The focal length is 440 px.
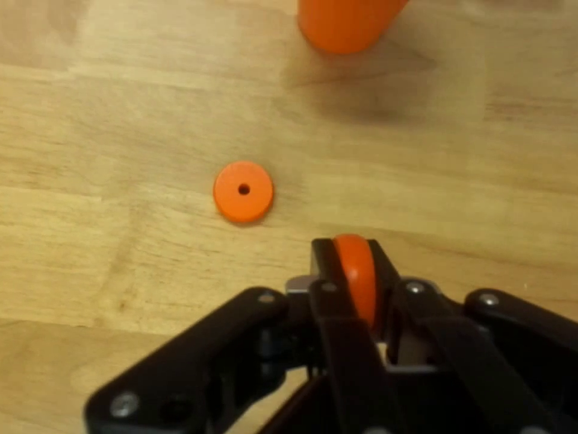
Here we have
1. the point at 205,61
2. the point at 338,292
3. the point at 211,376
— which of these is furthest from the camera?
the point at 205,61

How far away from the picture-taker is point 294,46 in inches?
11.38

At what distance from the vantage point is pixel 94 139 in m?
0.27

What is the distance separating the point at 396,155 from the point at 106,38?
0.20m

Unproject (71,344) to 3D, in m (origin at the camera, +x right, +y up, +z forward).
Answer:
(-0.125, -0.073, 0.247)

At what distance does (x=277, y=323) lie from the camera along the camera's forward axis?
11.8cm

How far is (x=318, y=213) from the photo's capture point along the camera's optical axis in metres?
0.27

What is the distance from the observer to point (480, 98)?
0.975 ft

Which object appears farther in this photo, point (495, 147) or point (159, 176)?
point (495, 147)

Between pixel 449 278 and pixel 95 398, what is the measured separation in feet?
0.78

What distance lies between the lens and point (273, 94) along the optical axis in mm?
283

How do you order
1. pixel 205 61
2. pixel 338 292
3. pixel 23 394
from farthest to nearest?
pixel 205 61 > pixel 23 394 > pixel 338 292

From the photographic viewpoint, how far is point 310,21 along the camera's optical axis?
26.6cm

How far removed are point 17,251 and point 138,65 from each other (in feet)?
0.44

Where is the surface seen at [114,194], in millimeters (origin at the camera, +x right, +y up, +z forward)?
(-106, 14, 263)

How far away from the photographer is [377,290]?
0.14m

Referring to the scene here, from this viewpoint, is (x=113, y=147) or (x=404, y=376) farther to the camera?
(x=113, y=147)

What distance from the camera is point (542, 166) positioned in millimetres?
294

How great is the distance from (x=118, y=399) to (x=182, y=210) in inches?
7.47

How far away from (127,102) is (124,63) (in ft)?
0.09

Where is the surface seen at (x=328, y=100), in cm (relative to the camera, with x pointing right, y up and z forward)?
(2.5, 7.5, 28.6)

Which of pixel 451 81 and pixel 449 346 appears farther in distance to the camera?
pixel 451 81

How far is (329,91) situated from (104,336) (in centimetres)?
20.4
